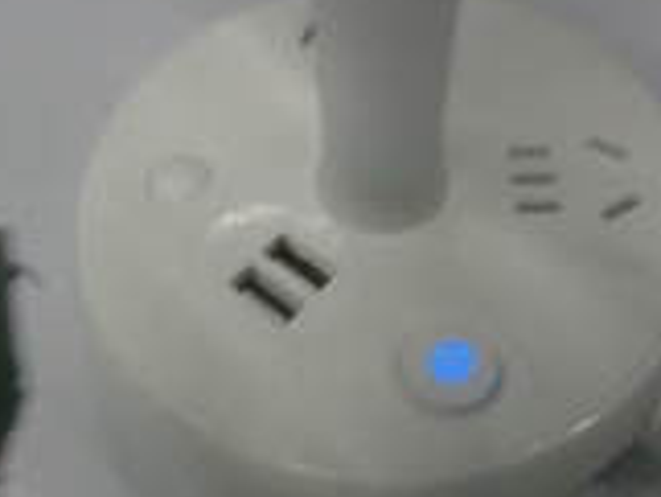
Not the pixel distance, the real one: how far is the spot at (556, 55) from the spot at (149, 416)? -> 11 cm
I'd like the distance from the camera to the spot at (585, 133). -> 17 cm
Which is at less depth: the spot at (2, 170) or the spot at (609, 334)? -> the spot at (609, 334)
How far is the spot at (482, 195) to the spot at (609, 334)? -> 3 cm
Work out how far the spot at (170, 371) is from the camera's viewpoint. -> 15 cm
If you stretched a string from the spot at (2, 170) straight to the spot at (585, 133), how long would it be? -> 13 cm
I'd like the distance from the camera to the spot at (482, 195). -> 16 cm
